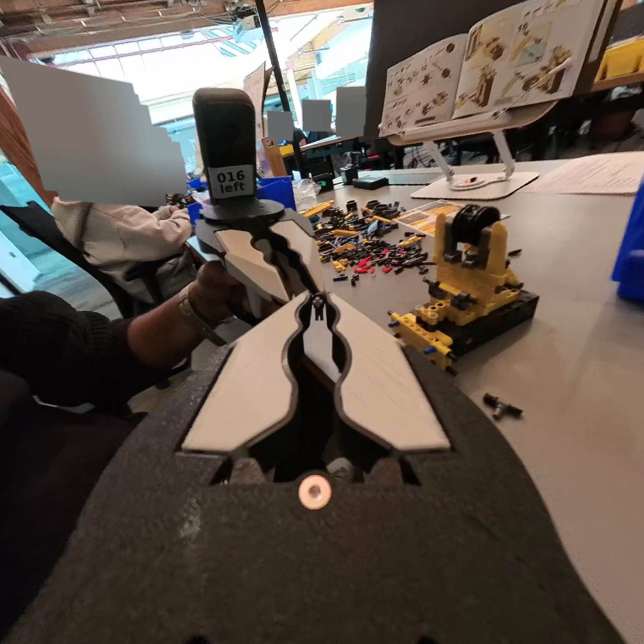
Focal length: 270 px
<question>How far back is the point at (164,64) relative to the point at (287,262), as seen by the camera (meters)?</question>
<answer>4.745 m</answer>
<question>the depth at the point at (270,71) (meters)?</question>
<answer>1.334 m</answer>
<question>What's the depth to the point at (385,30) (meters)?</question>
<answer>0.589 m</answer>
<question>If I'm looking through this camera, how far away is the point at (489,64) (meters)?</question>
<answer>0.439 m</answer>
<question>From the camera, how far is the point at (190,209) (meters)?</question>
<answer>0.840 m</answer>
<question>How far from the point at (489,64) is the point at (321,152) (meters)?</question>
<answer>3.122 m</answer>
